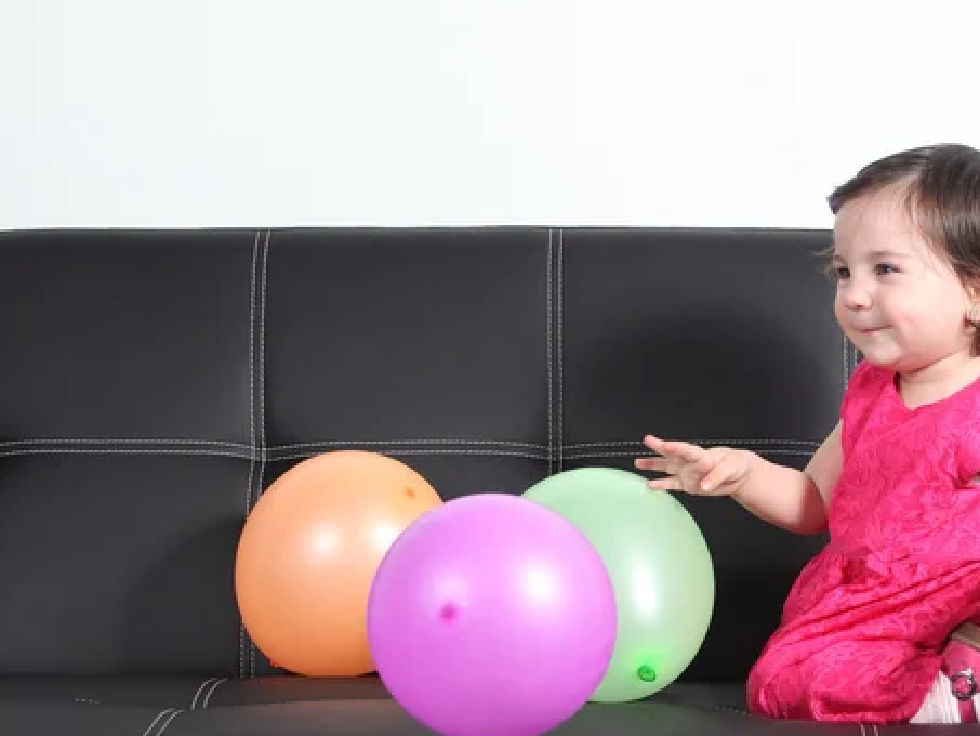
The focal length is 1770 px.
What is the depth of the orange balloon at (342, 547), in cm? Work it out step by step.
Edge pixels: (369, 451), (281, 669)
Physical span ≈ 28.8 cm
Span in pixels = √((369 − 281)² + (669 − 451)²) = 235 px
Distance from the camera = focal length × physical span ÷ span in pixels = 1770 × 28.8 ÷ 235 = 216.9 cm
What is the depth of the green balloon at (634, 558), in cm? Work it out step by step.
Edge pixels: (583, 467), (657, 693)
Physical span ≈ 27.7 cm
Span in pixels = √((657 − 583)² + (693 − 467)²) = 238 px
Distance from the camera = focal length × physical span ÷ span in pixels = 1770 × 27.7 ÷ 238 = 206.0 cm
